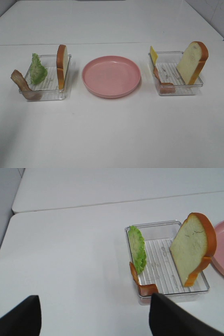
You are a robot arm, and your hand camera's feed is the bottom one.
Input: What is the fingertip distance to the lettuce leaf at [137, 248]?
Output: 321 mm
